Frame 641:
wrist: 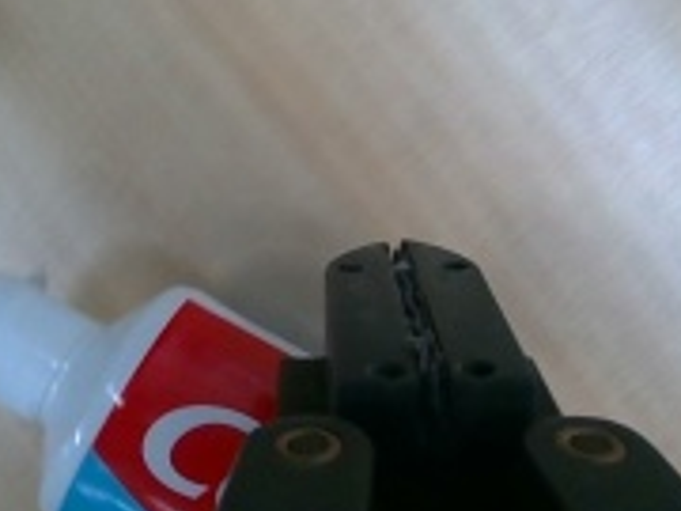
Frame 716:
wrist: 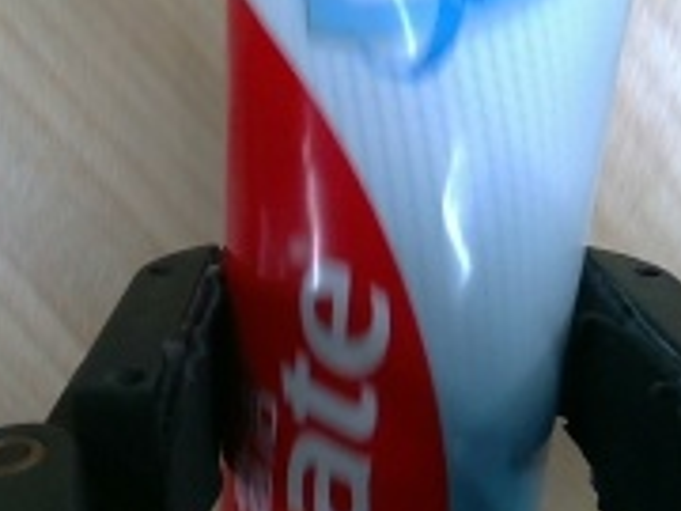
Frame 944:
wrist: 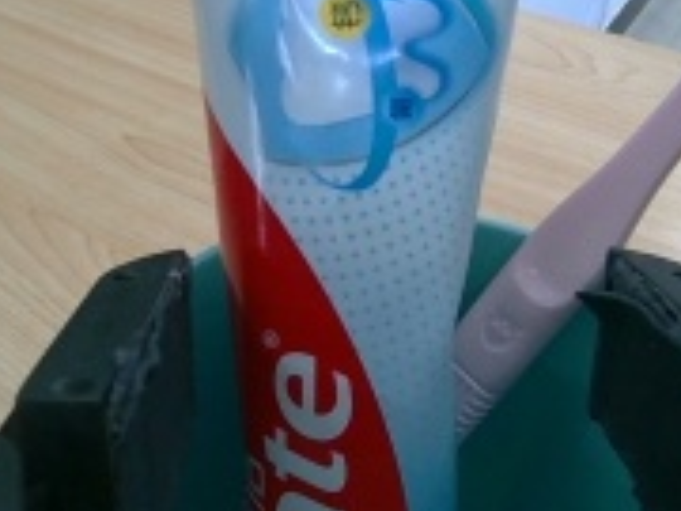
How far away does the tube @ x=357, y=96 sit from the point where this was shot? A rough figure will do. approx. 0.10 metres
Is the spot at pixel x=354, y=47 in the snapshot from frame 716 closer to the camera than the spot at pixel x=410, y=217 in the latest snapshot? yes
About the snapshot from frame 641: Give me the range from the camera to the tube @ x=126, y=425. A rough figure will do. approx. 0.08 metres
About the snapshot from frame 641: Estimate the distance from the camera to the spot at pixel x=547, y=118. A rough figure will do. approx. 0.13 metres
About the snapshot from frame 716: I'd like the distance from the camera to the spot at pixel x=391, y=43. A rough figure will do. approx. 0.07 metres
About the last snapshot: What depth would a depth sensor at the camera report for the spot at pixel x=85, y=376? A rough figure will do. approx. 0.07 metres
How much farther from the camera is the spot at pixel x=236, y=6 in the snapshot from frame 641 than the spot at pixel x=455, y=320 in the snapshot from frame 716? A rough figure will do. 0.06 metres
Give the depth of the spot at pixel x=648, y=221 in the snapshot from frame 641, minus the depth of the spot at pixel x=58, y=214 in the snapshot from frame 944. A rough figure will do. -0.17 metres
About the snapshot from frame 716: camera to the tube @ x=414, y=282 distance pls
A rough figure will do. approx. 0.07 metres
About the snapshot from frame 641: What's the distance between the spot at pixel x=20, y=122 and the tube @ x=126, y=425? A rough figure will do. approx. 0.07 metres
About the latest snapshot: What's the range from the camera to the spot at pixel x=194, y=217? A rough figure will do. approx. 0.29 metres
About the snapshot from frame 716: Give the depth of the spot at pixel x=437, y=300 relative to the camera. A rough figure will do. approx. 0.07 metres
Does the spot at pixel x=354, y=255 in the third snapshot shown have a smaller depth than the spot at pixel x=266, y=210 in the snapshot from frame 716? no
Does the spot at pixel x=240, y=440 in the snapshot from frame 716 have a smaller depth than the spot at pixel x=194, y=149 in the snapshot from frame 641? yes
